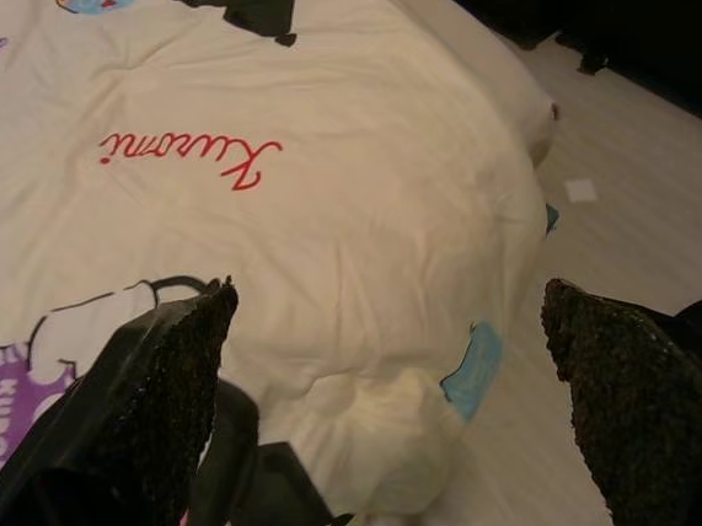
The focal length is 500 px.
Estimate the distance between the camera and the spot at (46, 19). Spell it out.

Forty-four centimetres.

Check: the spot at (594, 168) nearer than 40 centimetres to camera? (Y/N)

N.

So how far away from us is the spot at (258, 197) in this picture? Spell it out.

Thirty-three centimetres.

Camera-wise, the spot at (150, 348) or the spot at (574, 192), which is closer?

The spot at (150, 348).

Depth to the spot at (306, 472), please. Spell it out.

Thirty-one centimetres.

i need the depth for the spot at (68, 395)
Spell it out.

Seven centimetres.

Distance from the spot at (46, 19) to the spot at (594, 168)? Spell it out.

Eighty-four centimetres.

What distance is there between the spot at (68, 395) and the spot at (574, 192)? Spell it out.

Ninety-two centimetres.

